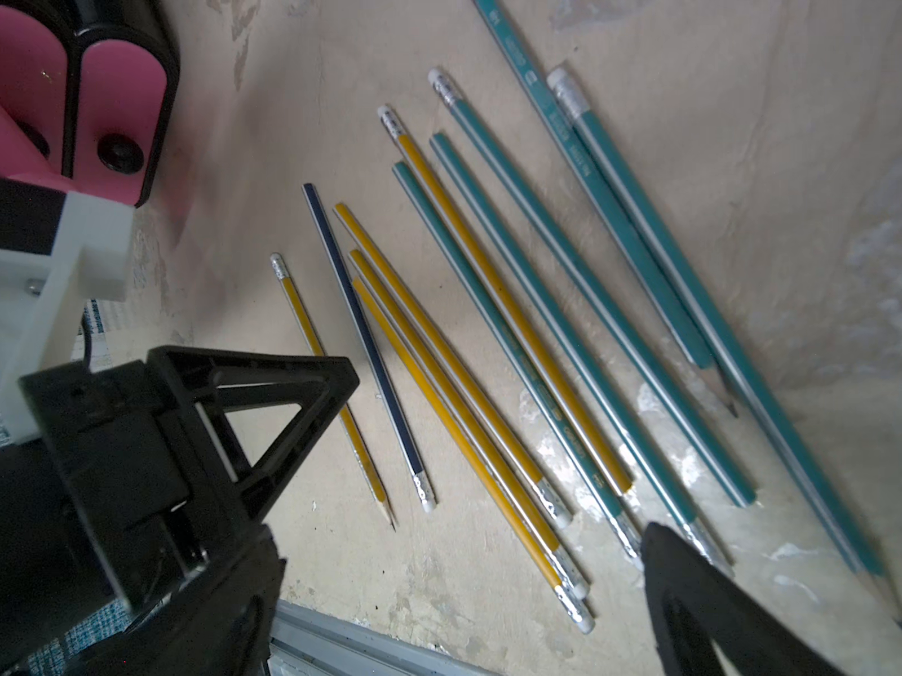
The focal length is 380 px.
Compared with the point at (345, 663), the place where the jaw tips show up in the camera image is higher.
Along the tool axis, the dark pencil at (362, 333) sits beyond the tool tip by 130 mm.
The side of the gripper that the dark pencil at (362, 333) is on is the left.
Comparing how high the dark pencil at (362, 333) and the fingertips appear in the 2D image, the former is higher.
